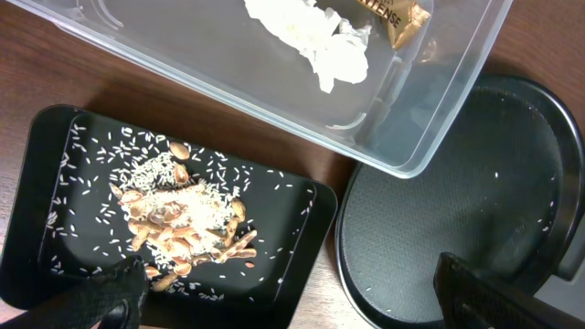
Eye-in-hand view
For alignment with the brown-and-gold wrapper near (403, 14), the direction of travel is right.
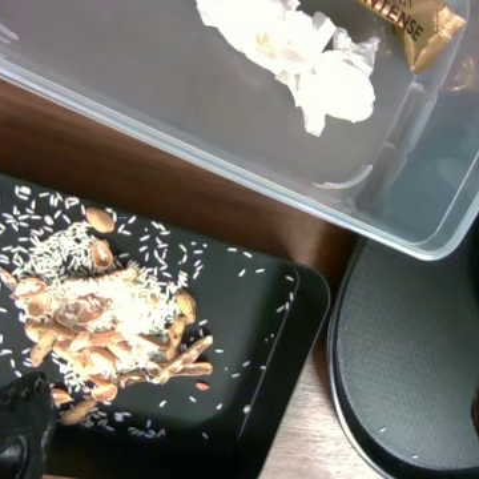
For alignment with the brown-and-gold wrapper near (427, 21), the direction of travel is right.
